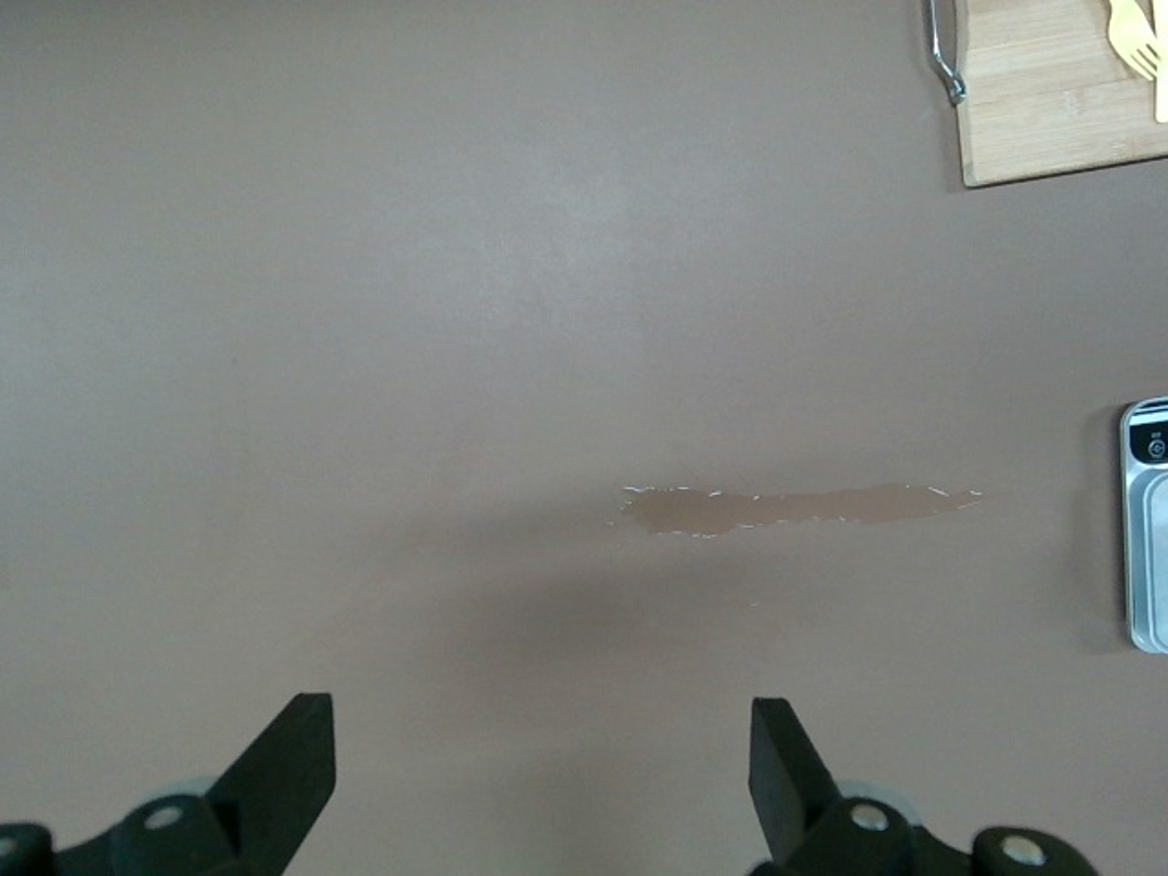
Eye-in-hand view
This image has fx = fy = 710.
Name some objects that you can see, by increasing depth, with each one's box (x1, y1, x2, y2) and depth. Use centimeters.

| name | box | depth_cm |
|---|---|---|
| wooden tray | [954, 0, 1168, 186] | 50.2 |
| brown liquid spill | [622, 484, 982, 537] | 55.9 |

